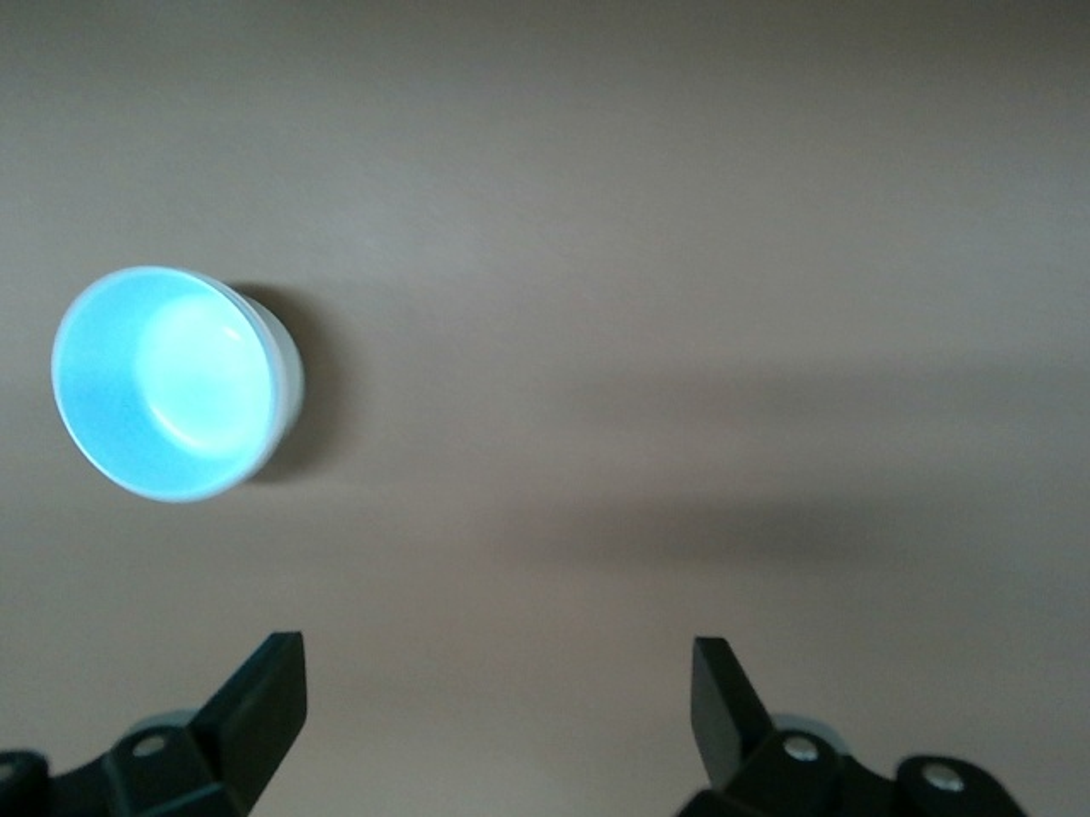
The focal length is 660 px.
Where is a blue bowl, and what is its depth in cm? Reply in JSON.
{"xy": [176, 373], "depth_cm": 37.1}
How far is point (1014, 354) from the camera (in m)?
0.352
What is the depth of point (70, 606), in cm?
42.2
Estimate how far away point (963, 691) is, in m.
0.379
